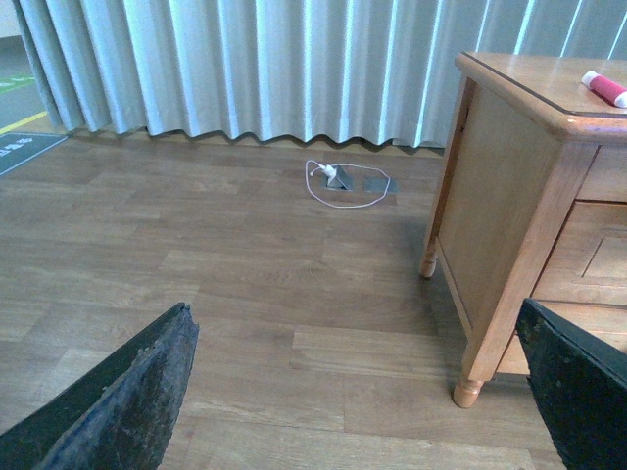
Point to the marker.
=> x=604, y=88
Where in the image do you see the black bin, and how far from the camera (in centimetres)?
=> Not in this picture
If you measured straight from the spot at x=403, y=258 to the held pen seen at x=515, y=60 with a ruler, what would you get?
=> No held pen in view
